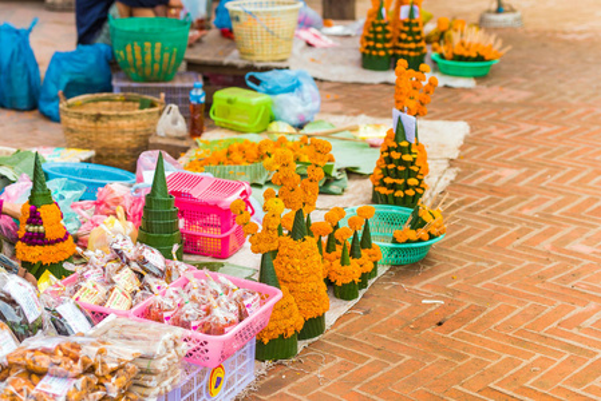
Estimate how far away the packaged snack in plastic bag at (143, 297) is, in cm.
323.9
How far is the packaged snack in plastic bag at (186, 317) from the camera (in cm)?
300.6
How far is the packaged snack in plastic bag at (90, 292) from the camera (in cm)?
318.6
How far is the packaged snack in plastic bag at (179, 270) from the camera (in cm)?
349.1
